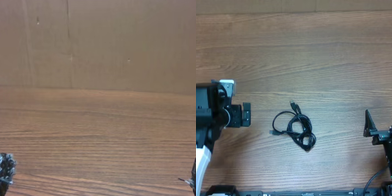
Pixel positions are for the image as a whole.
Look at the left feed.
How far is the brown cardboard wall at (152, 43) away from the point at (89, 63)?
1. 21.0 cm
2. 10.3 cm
1.

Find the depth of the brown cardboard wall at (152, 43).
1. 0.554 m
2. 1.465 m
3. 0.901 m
1.

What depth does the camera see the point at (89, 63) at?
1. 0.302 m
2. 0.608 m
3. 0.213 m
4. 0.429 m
2.

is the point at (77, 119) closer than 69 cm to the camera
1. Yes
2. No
1.

